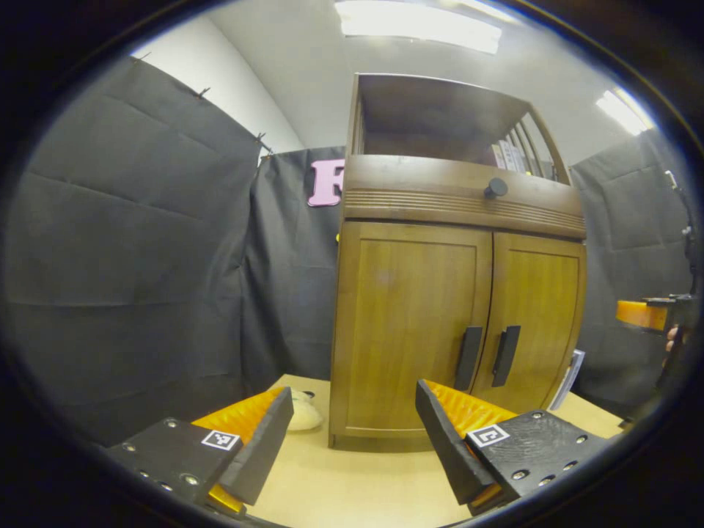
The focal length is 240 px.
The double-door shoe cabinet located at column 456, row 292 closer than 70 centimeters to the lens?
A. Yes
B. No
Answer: A
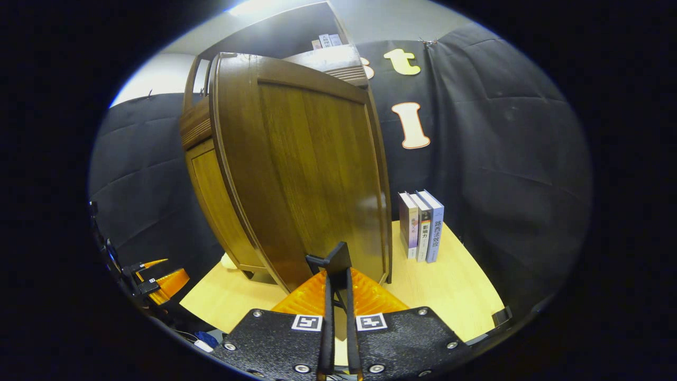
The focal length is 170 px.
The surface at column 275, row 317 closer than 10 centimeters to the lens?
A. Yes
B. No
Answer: A
